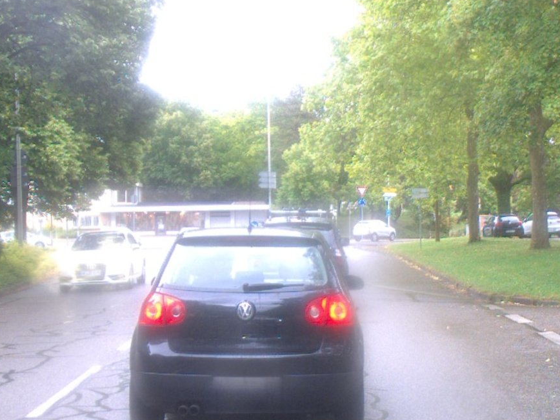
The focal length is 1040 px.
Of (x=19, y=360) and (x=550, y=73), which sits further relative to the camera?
(x=550, y=73)

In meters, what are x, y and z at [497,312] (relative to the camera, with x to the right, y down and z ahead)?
(3.88, 1.74, 18.40)

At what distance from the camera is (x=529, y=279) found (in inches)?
938

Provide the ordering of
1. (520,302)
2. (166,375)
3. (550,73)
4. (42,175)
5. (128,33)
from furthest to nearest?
(42,175), (128,33), (550,73), (520,302), (166,375)

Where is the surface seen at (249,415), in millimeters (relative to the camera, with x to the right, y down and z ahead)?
(-205, 1323, 7039)

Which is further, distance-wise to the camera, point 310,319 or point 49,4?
point 49,4

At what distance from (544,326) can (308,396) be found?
9.13 meters

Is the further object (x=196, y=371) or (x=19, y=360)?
(x=19, y=360)

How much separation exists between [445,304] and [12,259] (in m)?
16.1

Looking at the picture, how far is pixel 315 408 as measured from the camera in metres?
7.04

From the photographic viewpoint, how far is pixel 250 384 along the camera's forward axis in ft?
23.1

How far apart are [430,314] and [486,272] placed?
33.7ft

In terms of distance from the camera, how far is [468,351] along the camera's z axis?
12.6 meters

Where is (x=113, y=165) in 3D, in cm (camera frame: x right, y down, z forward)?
(-977, -250, 6150)

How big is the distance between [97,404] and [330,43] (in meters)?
32.1

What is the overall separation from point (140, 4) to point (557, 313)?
51.2 ft

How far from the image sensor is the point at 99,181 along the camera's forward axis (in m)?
56.9

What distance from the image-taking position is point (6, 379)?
10.6 m

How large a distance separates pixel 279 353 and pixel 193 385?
624 millimetres

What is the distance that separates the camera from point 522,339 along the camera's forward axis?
1398 centimetres

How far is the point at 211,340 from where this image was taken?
23.3 ft

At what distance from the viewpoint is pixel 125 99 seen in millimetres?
26920

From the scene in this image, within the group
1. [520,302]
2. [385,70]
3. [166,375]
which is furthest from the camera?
[385,70]
